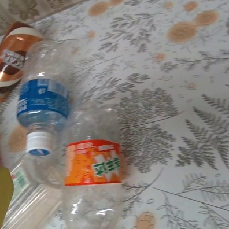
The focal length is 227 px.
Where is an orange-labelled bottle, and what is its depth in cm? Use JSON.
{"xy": [94, 177], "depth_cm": 20.9}
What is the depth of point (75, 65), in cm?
37.1
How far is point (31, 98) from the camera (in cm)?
27.4
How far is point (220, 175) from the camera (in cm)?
21.8
